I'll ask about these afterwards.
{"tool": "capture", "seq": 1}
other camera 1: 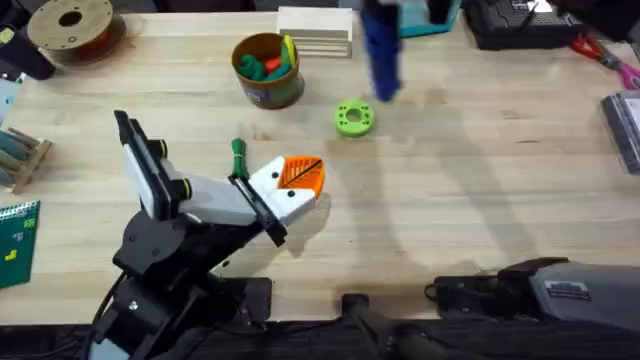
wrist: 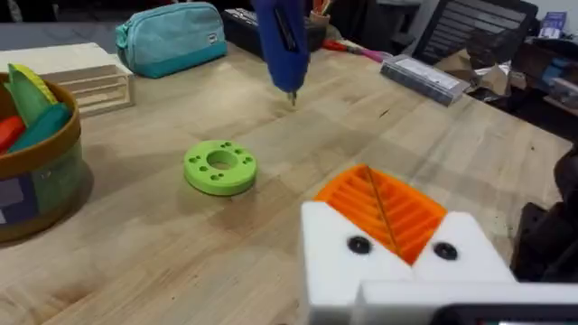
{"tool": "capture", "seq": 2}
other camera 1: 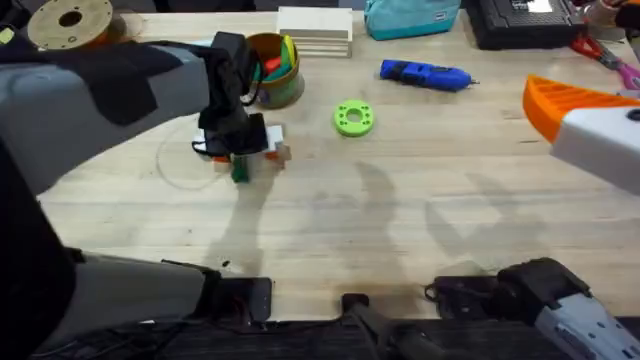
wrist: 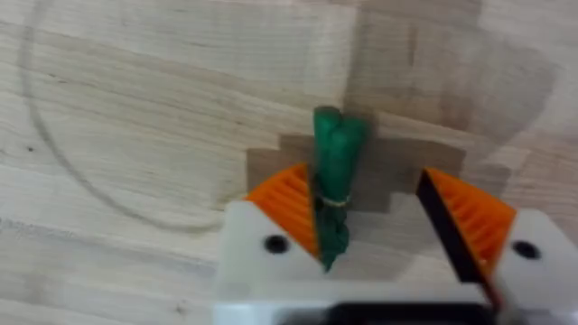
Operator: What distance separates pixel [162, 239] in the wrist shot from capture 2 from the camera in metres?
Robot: 0.235 meters.
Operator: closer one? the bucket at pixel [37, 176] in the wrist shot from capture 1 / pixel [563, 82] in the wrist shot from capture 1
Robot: The bucket at pixel [37, 176] in the wrist shot from capture 1.
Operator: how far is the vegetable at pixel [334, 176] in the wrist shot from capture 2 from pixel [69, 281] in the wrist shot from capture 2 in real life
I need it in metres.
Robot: 0.230 meters.
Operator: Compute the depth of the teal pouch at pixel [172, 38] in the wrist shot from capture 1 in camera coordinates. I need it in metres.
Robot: 0.567 meters.
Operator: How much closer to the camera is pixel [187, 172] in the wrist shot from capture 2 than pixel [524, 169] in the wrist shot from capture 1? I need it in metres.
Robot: 0.399 meters.
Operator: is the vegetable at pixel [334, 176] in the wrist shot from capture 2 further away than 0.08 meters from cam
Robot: Yes.
